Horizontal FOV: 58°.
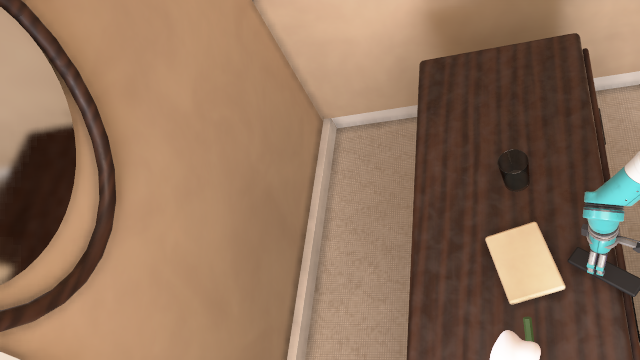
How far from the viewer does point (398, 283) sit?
246.6 cm

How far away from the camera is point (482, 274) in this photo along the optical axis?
5.012 ft

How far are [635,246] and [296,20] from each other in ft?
5.535

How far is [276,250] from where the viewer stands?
2.403 meters

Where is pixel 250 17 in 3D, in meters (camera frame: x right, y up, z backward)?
(-0.286, 0.670, -2.402)

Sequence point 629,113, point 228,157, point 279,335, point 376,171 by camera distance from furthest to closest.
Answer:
point 376,171, point 629,113, point 279,335, point 228,157

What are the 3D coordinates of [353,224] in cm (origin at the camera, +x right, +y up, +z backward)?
(15.6, -20.7, -271.5)

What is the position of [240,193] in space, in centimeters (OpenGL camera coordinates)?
(-29.7, -5.0, -217.8)

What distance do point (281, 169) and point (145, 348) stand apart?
3.601 ft

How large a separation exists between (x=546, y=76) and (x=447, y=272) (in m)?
0.710

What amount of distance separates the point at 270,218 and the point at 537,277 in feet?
3.921

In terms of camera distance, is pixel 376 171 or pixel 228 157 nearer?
pixel 228 157

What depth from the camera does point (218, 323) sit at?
1.952m

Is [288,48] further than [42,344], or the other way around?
[288,48]

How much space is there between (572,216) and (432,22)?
117.6 centimetres

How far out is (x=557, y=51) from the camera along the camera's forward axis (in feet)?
6.025

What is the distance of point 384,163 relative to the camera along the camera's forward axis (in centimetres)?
284.3

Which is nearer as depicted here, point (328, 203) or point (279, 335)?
point (279, 335)

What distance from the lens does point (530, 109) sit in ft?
5.757

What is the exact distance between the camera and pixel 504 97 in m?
1.815

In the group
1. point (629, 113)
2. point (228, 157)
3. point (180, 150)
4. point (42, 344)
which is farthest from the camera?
point (629, 113)

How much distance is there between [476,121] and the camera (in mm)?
1804

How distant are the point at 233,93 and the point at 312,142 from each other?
0.754 m
